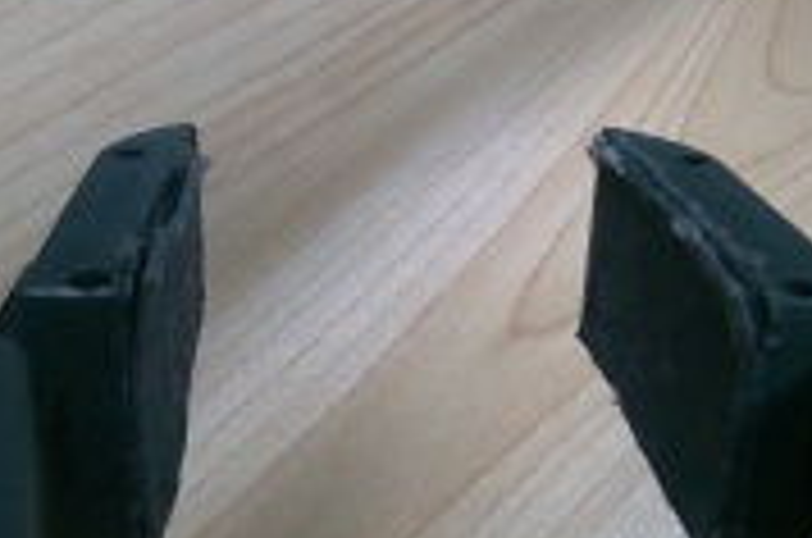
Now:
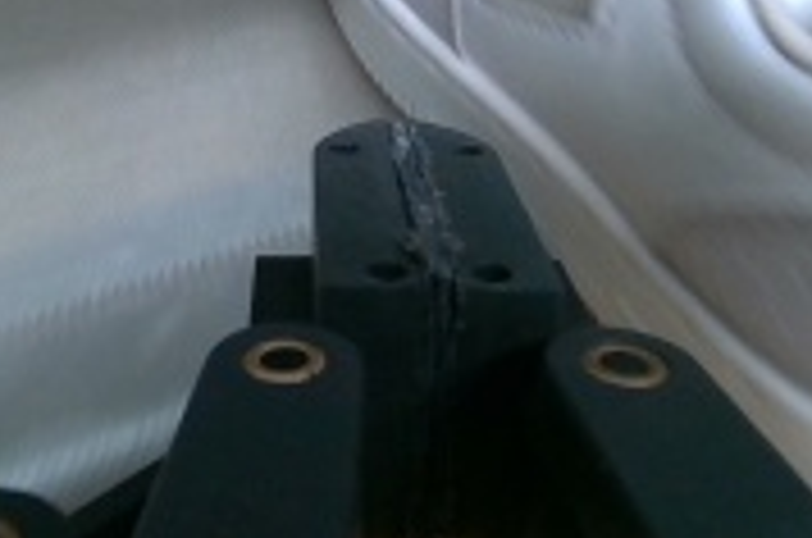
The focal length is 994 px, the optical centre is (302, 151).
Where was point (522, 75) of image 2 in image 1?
out of view
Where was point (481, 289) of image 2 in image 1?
on the gripper
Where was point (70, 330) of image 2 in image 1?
out of view
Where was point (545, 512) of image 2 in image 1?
on the gripper
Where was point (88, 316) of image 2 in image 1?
out of view
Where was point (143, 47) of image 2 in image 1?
out of view
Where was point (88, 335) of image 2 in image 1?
out of view
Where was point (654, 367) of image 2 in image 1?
on the gripper
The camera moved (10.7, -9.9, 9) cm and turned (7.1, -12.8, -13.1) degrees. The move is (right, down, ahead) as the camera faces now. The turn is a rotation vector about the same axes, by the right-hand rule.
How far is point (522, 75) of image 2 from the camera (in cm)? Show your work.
Match in image 1: out of view, so can't triangulate
Depth: about 12.6 cm
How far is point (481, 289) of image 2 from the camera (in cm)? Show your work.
Match in image 1: it moves with the camera, so can't triangulate
Depth: about 7.4 cm
